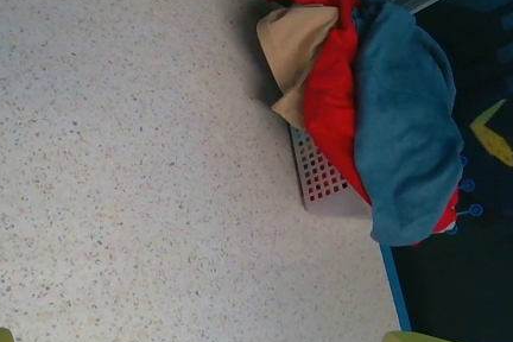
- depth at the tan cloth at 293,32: 536mm
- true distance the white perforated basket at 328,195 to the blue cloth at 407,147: 104mm
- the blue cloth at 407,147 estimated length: 270mm
